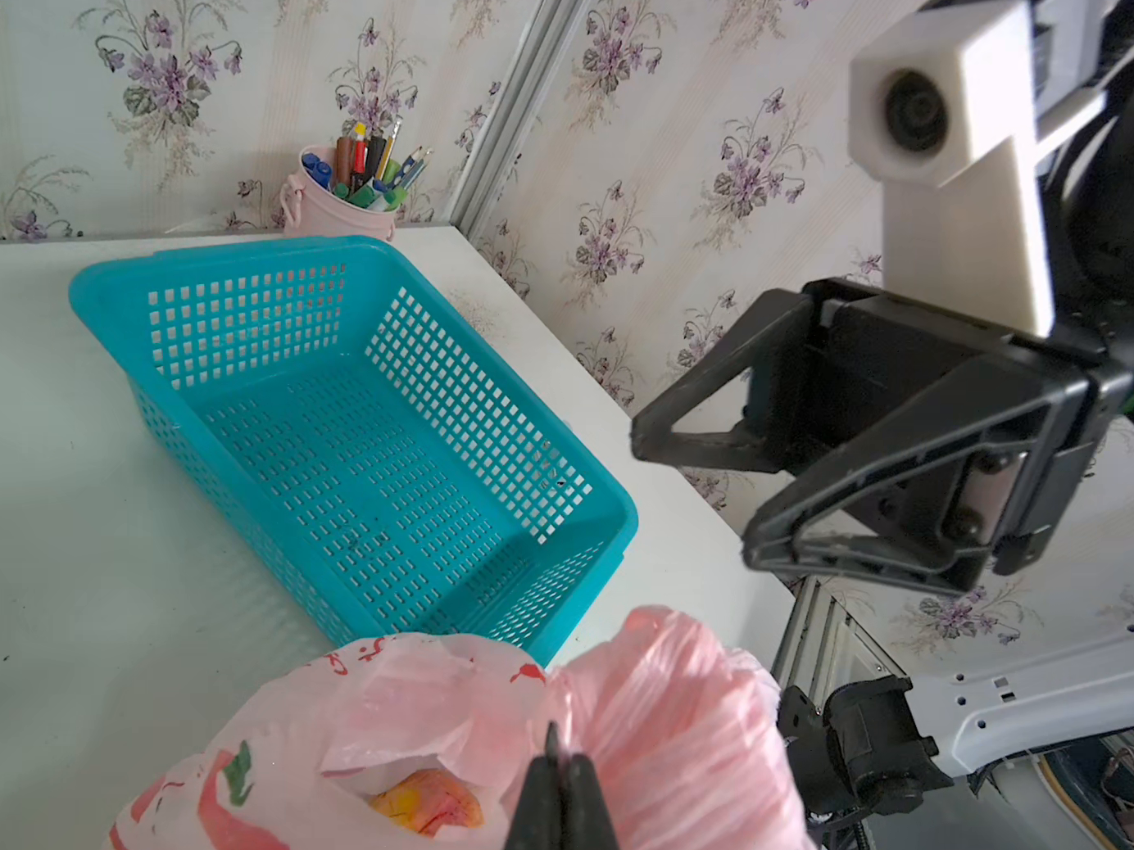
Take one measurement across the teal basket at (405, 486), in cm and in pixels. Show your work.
True span ~ 35.6 cm
Edges: (185, 249), (557, 649)
Span in pixels = sqrt((557 - 185)**2 + (649 - 249)**2) = 546 px
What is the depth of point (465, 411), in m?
0.520
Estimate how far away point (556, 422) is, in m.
0.500
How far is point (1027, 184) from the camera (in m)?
0.139
